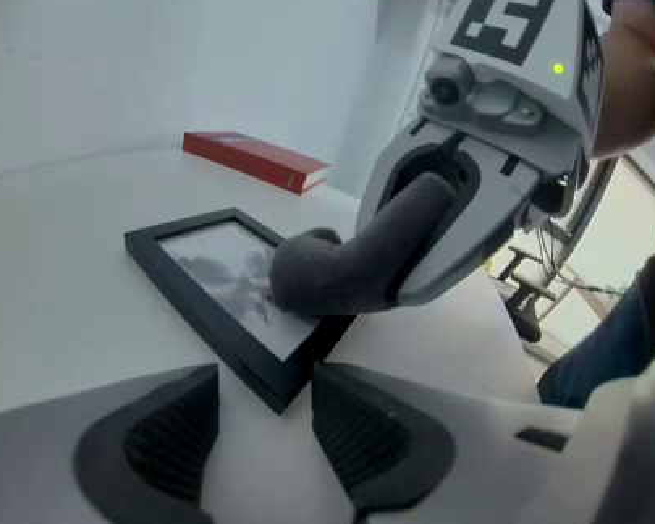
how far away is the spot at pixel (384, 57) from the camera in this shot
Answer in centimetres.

About 134.2 centimetres from the camera.

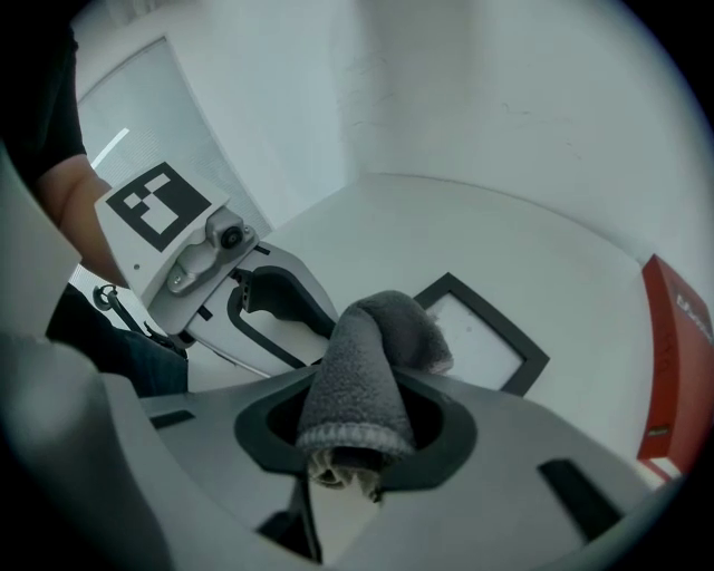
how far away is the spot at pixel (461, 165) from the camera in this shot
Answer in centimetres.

About 26.1 centimetres from the camera.

